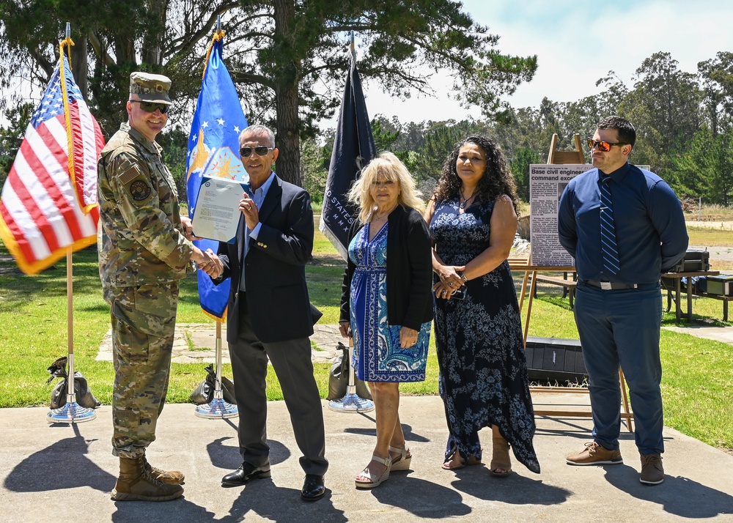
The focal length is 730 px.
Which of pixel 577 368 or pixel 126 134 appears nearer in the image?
pixel 126 134

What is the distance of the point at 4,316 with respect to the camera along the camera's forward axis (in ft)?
35.0

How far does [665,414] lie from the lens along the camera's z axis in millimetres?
5914

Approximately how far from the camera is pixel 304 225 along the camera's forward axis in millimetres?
4129

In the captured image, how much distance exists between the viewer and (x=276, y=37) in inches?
632

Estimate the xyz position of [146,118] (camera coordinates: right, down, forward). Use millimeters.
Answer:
(-1205, -784, 3996)

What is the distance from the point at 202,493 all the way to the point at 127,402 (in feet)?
2.21

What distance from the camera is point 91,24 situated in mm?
14320

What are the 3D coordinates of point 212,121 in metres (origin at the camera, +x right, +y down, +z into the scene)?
(-1.19, -1.08, 5.67)

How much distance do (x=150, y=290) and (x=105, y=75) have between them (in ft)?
48.9

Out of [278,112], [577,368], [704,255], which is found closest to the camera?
[577,368]

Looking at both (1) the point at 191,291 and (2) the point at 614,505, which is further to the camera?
(1) the point at 191,291

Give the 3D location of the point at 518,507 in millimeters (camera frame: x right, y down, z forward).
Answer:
(824, 1336, 3957)

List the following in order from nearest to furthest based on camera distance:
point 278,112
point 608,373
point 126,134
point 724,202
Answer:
1. point 126,134
2. point 608,373
3. point 278,112
4. point 724,202

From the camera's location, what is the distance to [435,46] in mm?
17125

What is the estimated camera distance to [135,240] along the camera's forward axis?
12.8 feet

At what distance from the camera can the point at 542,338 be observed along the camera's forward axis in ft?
24.0

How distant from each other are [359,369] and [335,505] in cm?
79

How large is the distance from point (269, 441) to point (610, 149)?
2972 millimetres

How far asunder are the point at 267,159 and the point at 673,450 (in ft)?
10.9

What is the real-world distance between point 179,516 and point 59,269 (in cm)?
1552

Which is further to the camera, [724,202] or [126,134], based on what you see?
[724,202]

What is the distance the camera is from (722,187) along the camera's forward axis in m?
59.0
